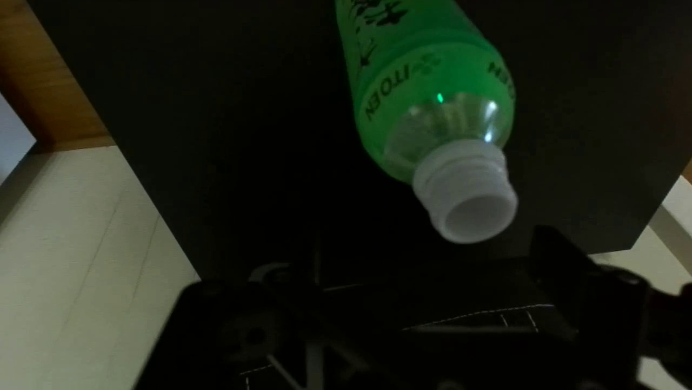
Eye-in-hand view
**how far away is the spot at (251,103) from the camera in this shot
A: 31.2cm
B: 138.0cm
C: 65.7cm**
A

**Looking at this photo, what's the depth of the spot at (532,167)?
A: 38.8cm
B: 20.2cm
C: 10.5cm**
A

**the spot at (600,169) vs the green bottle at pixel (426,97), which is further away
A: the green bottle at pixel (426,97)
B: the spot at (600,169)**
B

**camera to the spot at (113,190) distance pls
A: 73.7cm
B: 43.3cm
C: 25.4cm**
A

